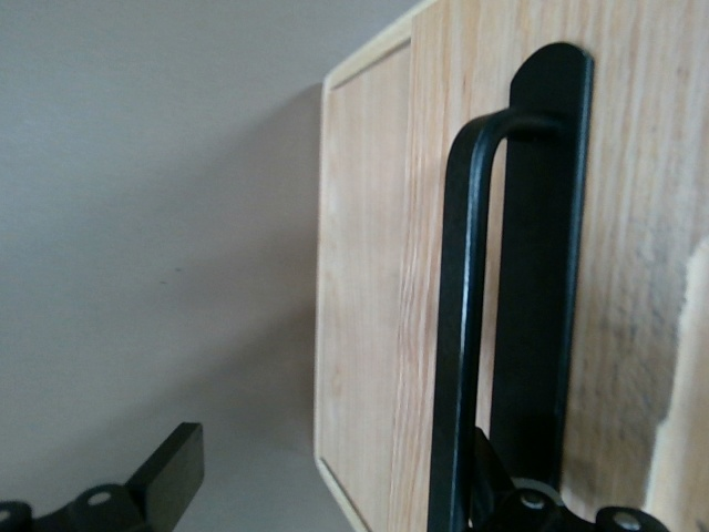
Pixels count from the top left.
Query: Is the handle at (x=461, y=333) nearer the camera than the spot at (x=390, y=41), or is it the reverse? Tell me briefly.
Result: It's the handle at (x=461, y=333).
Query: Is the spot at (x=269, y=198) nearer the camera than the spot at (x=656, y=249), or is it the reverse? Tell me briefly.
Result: It's the spot at (x=656, y=249).
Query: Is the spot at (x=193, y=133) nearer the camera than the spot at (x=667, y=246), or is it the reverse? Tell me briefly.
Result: It's the spot at (x=667, y=246).
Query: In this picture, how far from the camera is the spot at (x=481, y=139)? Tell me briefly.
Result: It's roughly 4.5 in from the lens.
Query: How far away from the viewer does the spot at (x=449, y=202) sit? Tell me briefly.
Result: 4.8 in from the camera.
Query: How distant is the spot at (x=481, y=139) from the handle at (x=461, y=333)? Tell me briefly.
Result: approx 2.1 in
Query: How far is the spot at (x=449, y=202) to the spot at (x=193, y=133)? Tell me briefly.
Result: Estimated: 9.8 in.
